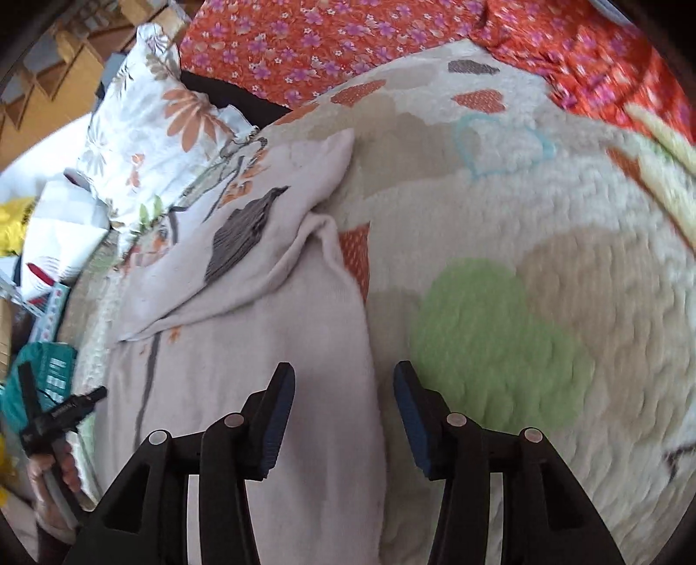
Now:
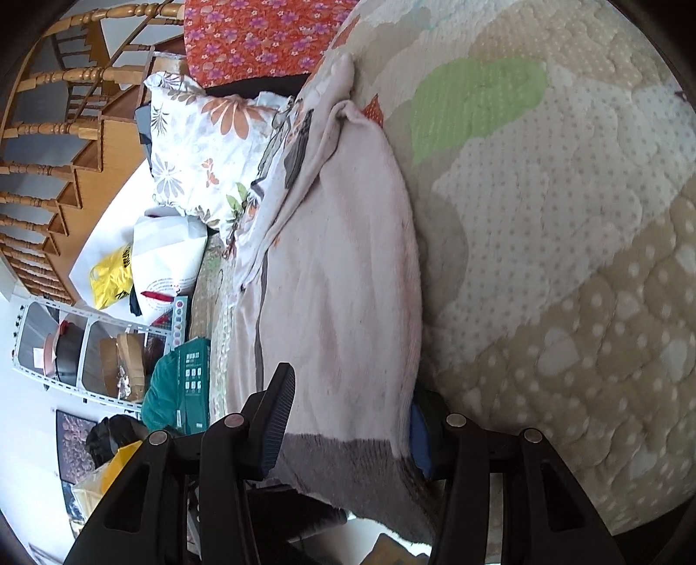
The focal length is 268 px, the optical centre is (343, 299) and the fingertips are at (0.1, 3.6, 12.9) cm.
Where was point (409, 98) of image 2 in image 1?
[421, 290]
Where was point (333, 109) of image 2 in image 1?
[308, 222]
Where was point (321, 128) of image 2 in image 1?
[282, 241]
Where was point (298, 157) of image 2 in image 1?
[235, 256]
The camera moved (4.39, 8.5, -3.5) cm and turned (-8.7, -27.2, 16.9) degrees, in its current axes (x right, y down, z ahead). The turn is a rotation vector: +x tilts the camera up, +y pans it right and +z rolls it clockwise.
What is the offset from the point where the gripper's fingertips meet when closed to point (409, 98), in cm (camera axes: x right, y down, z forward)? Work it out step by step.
Match in image 1: (421, 290)
Lens distortion: too large to triangulate
Depth ≈ 12.9 cm
Right of the camera ≈ 4.1 cm
Down from the camera ≈ -12.6 cm
Offset = (right, down, depth) − fingertips = (4.1, -12.6, 12.9) − (0.1, 3.6, 12.9) = (4.0, -16.2, 0.0) cm
Between the fingers? no
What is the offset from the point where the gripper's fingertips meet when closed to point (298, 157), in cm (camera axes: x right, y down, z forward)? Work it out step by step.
Match in image 1: (235, 256)
Lens distortion: too large to triangulate
Depth ≈ 24.1 cm
Right of the camera ≈ -4.6 cm
Down from the camera ≈ -14.3 cm
Offset = (right, down, depth) − fingertips = (-4.6, -14.3, 24.1) − (0.1, 3.6, 12.9) = (-4.7, -17.9, 11.2) cm
Between the fingers? no
